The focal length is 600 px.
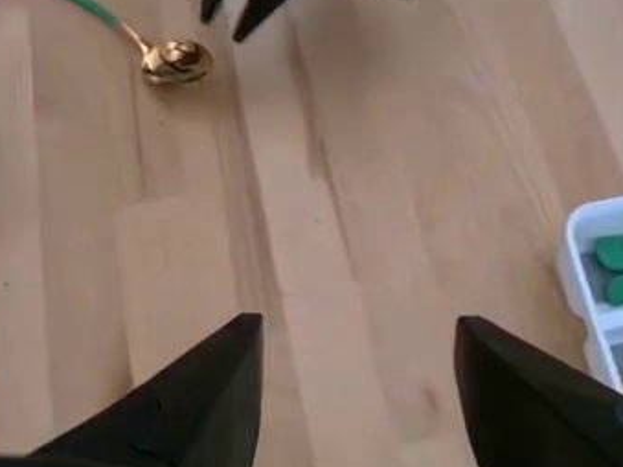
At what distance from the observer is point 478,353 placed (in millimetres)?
95

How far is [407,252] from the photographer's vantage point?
372 millimetres

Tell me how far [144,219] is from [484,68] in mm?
255

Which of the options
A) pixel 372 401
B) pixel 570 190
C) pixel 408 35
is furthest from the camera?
pixel 408 35

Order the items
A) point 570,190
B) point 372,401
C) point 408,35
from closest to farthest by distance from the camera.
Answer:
point 372,401
point 570,190
point 408,35

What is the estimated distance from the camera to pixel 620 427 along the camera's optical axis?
0.067m

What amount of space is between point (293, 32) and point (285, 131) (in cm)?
8.1

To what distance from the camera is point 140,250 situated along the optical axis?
1.222 feet

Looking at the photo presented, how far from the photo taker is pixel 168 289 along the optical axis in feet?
1.195

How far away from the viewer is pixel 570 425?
7.0 centimetres

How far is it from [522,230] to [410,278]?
7.9 cm

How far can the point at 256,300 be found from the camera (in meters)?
0.362

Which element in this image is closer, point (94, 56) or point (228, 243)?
point (228, 243)

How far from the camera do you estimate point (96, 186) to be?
388mm

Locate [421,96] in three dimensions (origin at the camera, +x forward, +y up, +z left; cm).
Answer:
(41.1, 9.4, -7.6)

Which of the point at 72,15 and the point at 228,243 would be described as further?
the point at 72,15

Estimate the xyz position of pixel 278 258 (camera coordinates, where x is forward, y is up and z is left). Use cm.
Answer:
(37.1, -1.5, 2.1)

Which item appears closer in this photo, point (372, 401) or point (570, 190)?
point (372, 401)

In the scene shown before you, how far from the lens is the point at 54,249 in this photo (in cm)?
37.3

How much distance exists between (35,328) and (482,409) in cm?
32.6

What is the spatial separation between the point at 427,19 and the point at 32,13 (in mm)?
290

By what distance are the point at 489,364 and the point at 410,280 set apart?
0.912 ft

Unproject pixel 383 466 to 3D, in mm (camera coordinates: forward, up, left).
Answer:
(330, -129, -40)
